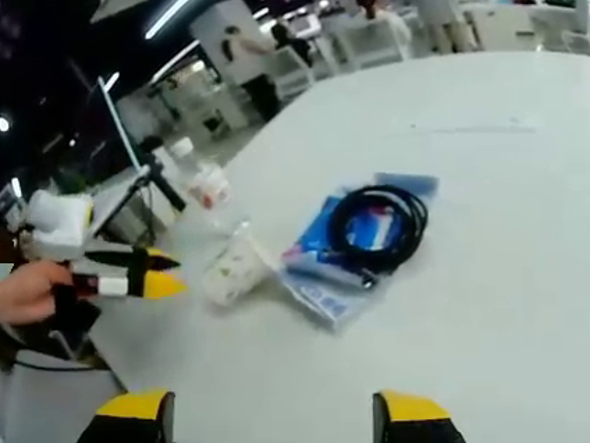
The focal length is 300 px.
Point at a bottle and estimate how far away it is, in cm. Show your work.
Location: (203, 179)
Endpoints: (192, 197), (224, 172)
Size in pixels = √((224 - 192)² + (197 - 172)²) = 41 px
Physical size ≈ 6.2 cm
Depth = focal length · physical size / size in pixels = 300 · 6.2 / 41 = 45.4 cm
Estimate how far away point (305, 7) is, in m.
2.535
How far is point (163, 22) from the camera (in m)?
3.348
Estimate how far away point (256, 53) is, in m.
2.600
